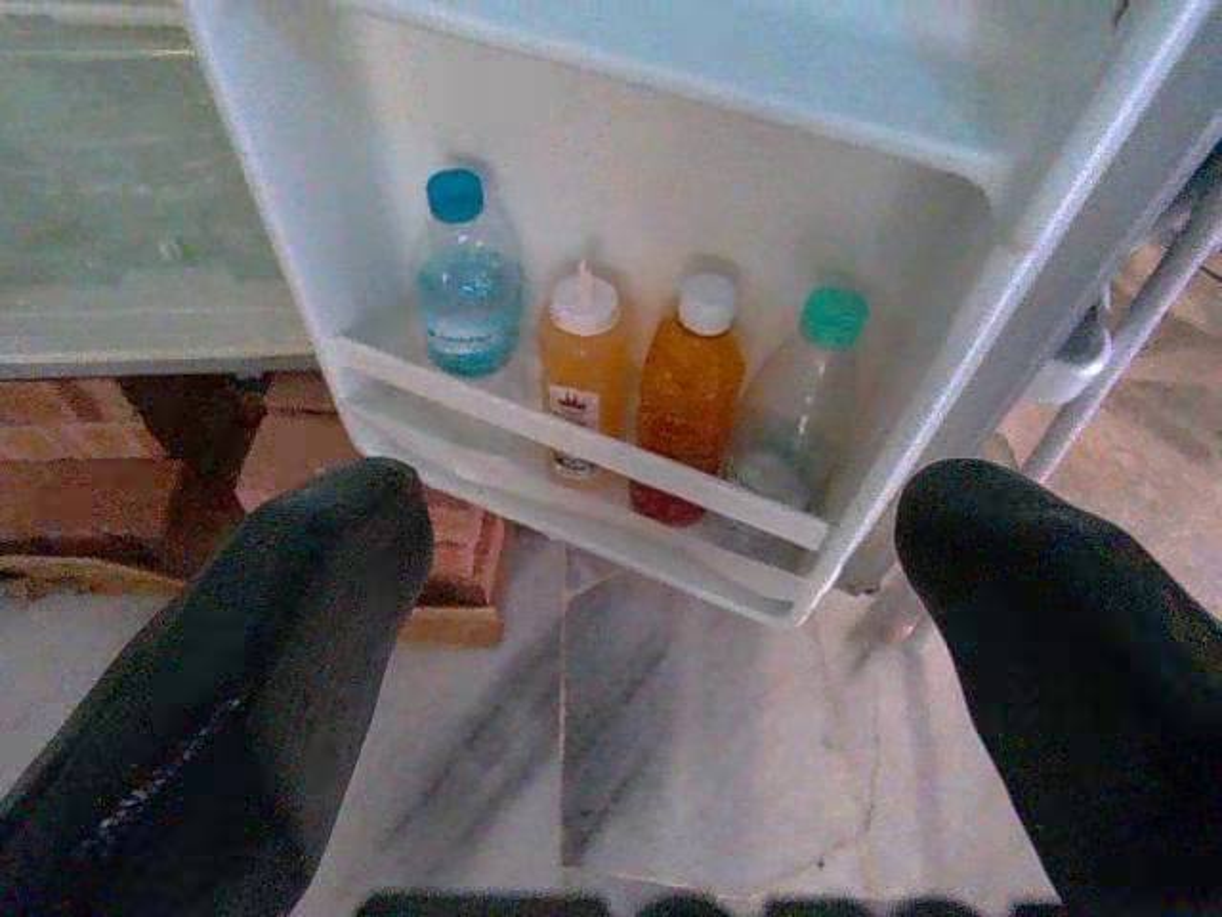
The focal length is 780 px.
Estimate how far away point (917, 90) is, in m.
0.227
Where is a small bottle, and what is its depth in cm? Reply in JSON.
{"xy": [583, 335], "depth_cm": 40.4}
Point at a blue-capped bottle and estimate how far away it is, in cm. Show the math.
Pixel: (468, 281)
Opposite edges: (419, 272), (522, 272)
Span in pixels = 522 - 419 = 103 px
Actual span ~ 5.5 cm
Distance from the camera = focal length * actual span / span in pixels = 780 * 5.5 / 103 = 41.7 cm
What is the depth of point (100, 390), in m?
0.720
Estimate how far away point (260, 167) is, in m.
0.356
